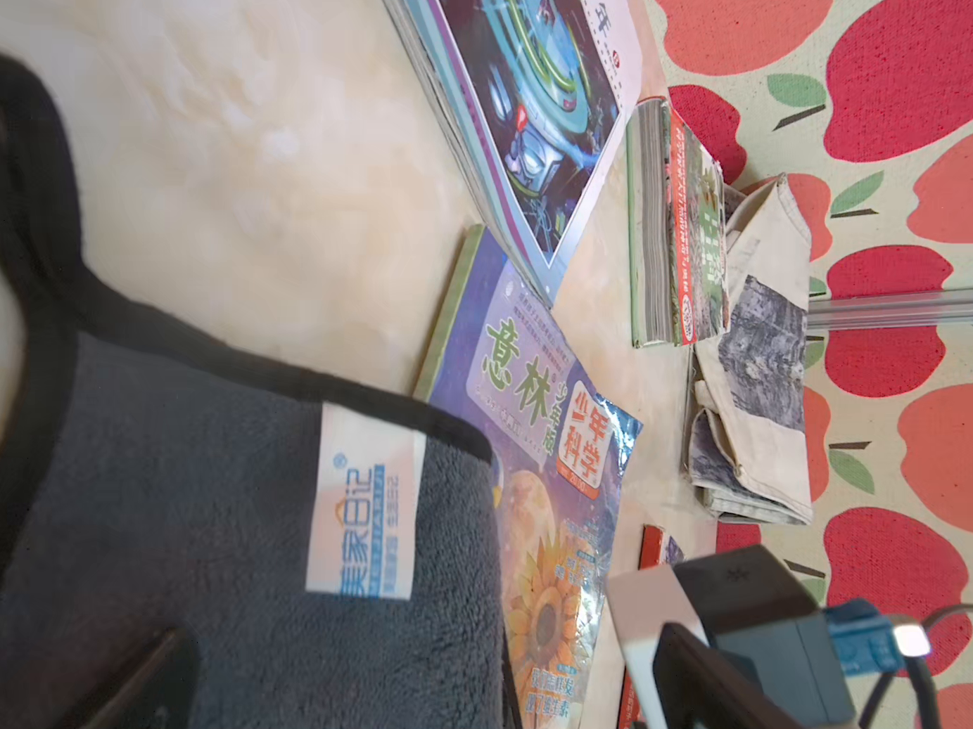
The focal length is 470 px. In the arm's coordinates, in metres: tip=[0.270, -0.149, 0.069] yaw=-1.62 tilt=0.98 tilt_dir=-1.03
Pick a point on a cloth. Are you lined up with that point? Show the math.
Cloth: at (234, 620)
Where the gripper would land, going straight down: (323, 597)
Gap right in the image ≈ -0.019 m
Gap up in the image ≈ -0.001 m
Image right, in the arm's axes = (cos(yaw), sin(yaw)) = (cos(-1.62), sin(-1.62)) = (-0.049, -0.999)
Image up, in the arm's axes = (-sin(yaw), cos(yaw)) = (0.999, -0.049)
Move = gap right × image right + gap up × image up = -0.019 × (-0.049, -0.999) + (-0.001) × (0.999, -0.049) = (0.000, 0.019) m
New position = tip + move = (0.270, -0.149) + (0.000, 0.019) = (0.270, -0.130) m
Length of the move = √(0.000² + 0.019²) = 0.019 m
Lined up (within 0.02 m)? 0.019 < 0.02, so yes
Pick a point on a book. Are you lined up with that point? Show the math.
Book: at (533, 415)
Where the gripper would land, going straight down: (323, 597)
Gap right in the image ≈ 0.140 m
Gap up in the image ≈ 0.034 m
Image right, in the arm's axes = (cos(yaw), sin(yaw)) = (cos(-1.62), sin(-1.62)) = (-0.049, -0.999)
Image up, in the arm's axes = (-sin(yaw), cos(yaw)) = (0.999, -0.049)
Move = gap right × image right + gap up × image up = 0.140 × (-0.049, -0.999) + 0.034 × (0.999, -0.049) = (0.027, -0.142) m
New position = tip + move = (0.270, -0.149) + (0.027, -0.142) = (0.297, -0.291) m
Length of the move = √(0.027² + (-0.142)²) = 0.145 m
Lined up (within 0.02 m)? 0.145 ≥ 0.02, so no
